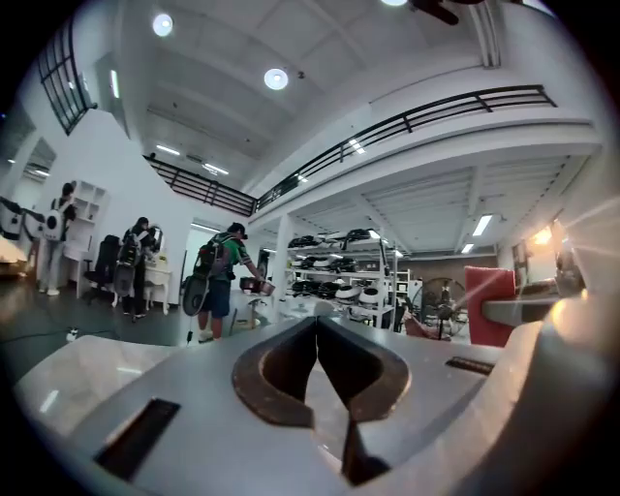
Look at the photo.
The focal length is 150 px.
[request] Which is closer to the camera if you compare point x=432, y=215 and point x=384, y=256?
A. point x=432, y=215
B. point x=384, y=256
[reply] B. point x=384, y=256
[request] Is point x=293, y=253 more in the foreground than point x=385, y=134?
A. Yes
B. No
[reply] B. No
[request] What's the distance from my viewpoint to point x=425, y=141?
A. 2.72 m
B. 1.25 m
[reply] B. 1.25 m
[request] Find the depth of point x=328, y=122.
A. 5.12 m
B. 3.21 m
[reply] B. 3.21 m
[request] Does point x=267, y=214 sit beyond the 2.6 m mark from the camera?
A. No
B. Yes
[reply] B. Yes
